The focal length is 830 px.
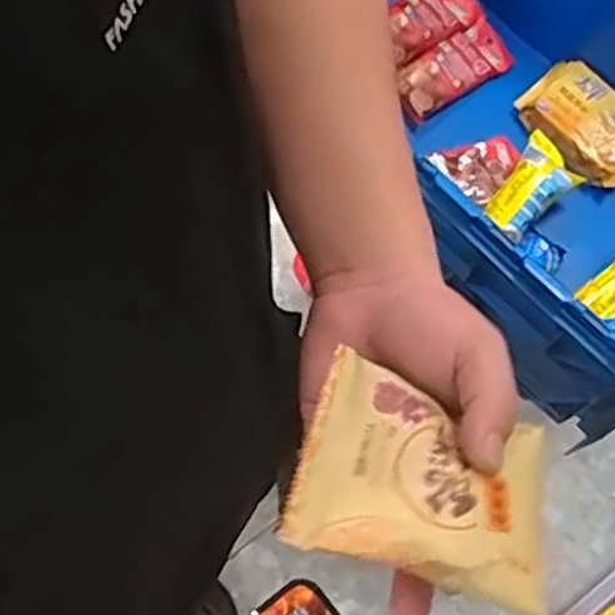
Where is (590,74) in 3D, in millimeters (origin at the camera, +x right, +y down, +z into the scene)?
(341, -278, 997)

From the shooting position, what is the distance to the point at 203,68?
0.30 m

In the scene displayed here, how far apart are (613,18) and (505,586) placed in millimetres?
809

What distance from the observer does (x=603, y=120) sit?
3.199 feet

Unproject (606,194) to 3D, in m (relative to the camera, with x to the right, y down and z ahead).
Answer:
(0.349, -0.130, 0.958)

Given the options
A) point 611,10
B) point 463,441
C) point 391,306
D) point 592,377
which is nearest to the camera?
point 463,441

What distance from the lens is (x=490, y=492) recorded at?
31.6 cm

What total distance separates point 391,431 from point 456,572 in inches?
2.35

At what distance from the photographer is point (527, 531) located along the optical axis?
1.045 feet

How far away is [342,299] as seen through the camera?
37.7cm

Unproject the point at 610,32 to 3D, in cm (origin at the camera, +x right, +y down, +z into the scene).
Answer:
(34.7, -31.3, 94.9)

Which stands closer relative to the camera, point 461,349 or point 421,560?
point 421,560

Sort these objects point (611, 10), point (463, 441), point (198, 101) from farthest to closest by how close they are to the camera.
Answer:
point (611, 10), point (463, 441), point (198, 101)

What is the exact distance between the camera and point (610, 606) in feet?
3.63

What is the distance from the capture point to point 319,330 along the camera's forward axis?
38.1 centimetres

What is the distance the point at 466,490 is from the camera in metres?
0.31

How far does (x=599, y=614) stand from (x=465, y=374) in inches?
36.97

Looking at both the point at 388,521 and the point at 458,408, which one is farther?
the point at 458,408

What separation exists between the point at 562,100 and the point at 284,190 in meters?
0.70

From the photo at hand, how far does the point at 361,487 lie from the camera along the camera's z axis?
0.31m

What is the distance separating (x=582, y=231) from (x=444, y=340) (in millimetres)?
660

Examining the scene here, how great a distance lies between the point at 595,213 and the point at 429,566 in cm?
74.9

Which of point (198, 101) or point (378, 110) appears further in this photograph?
point (378, 110)
